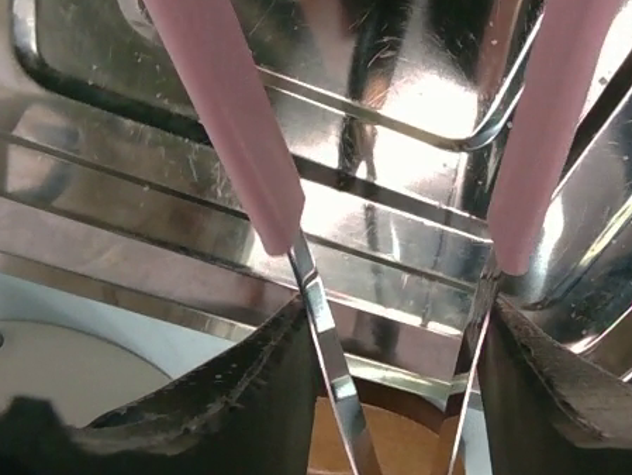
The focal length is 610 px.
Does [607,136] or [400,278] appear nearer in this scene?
[607,136]

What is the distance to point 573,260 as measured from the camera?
0.163 meters

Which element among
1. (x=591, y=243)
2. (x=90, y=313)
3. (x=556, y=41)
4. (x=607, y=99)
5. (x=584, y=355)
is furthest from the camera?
(x=90, y=313)

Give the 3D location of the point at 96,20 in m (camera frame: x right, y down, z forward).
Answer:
(-0.048, -0.048, 0.142)

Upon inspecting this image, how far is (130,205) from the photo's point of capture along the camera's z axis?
0.177 m

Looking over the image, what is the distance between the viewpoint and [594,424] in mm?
68

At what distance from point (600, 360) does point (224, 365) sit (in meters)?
0.133

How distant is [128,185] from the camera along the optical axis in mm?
173

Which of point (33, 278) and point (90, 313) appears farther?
point (90, 313)

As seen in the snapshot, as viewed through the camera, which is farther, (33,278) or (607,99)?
(33,278)

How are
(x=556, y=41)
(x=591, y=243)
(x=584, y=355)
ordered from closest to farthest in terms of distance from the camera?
(x=556, y=41) < (x=591, y=243) < (x=584, y=355)

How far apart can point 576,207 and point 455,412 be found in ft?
0.299

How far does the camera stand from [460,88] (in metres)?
0.135

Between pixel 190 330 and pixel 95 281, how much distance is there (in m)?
0.038

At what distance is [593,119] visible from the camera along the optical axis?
13.3cm

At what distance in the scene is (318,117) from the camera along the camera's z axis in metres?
0.147

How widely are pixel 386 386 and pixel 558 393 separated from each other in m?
0.136

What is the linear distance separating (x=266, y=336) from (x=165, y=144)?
6.7 cm

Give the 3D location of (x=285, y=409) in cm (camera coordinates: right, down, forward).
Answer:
(-0.5, 3.1, 11.1)

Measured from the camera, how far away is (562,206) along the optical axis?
0.152 m

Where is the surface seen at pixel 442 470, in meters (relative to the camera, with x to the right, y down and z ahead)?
(0.046, 0.085, 0.217)

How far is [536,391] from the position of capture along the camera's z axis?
84 mm

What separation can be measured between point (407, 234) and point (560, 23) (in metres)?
0.075
